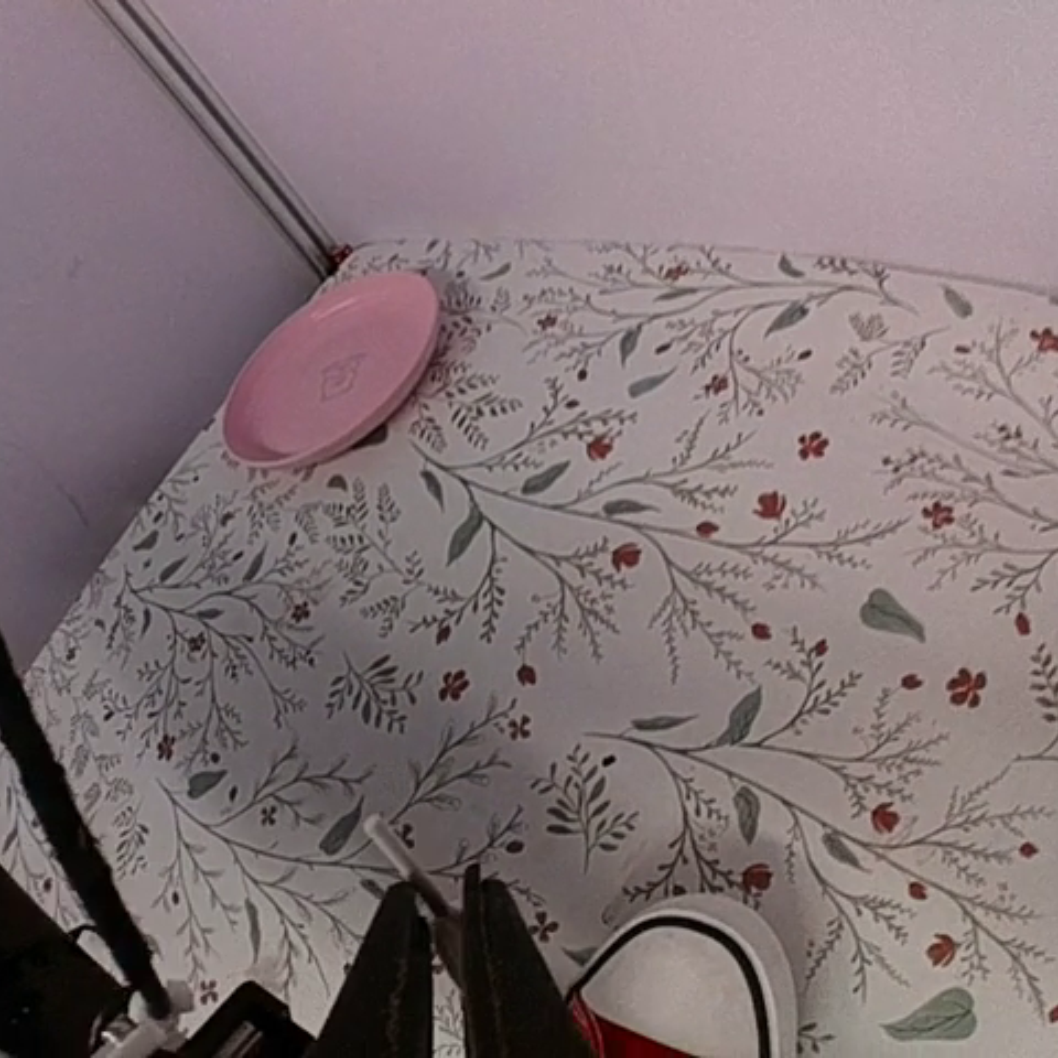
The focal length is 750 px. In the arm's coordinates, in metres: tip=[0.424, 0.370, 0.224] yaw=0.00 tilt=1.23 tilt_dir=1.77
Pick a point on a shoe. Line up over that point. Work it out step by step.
Shoe: pixel (693, 975)
Spot straight below the gripper: (697, 981)
Gap right in the picture ≈ -0.001 m
Gap up in the picture ≈ 0.002 m
Picture right, in the arm's axes = (cos(yaw), sin(yaw)) = (cos(0.00), sin(0.00)) = (1.000, 0.000)
Picture up, in the arm's axes = (-sin(yaw), cos(yaw)) = (0.000, 1.000)
Move = gap right × picture right + gap up × picture up = -0.001 × (1.000, 0.000) + 0.002 × (0.000, 1.000) = (-0.001, 0.002) m
New position = tip + move = (0.424, 0.370) + (-0.001, 0.002) = (0.423, 0.372) m
Distance to move = √((-0.001)² + 0.002²) = 0.002 m
Lined up before moving (within 0.02 m)? 0.002 < 0.02, so yes
